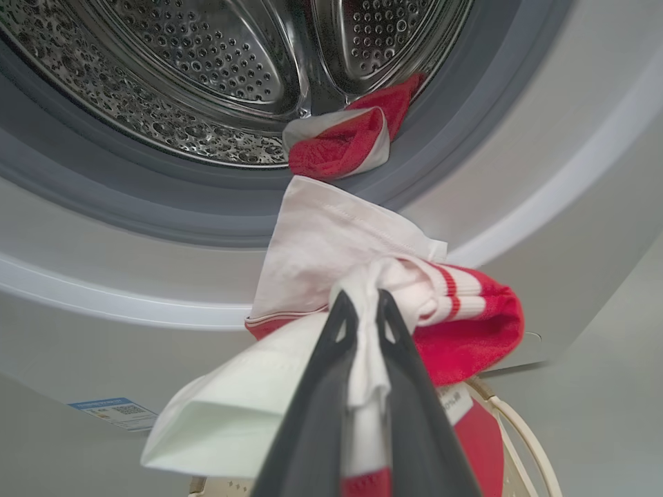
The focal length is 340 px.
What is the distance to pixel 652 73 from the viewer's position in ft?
0.539

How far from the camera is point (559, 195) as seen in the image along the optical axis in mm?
219

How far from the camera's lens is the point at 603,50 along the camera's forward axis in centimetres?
16.9

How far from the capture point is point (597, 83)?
0.178 m

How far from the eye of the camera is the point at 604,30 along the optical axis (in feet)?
0.535

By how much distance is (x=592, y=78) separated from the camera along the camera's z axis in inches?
7.01

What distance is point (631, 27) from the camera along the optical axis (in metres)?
0.159
